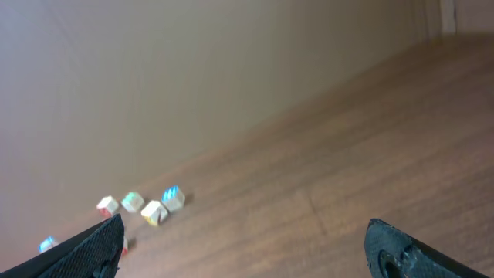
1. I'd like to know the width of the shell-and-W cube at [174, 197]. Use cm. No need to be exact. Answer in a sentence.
The physical width of the shell-and-W cube at [174, 197] comes out to 4 cm.
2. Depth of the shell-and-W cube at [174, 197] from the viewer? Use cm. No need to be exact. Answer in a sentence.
In this image, the depth of the shell-and-W cube at [174, 197] is roughly 47 cm.
